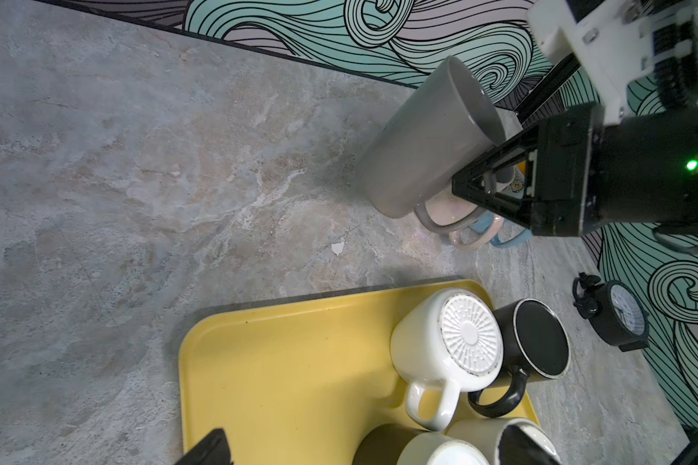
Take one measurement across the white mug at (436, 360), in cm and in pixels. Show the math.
True span ≈ 11.7 cm
Opposite edges: (406, 391), (489, 308)
Span in the image = √((489 − 406)² + (391 − 308)²) = 117 px
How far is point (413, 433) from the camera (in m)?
0.251
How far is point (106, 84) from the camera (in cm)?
32.4
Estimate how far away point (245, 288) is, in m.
0.302
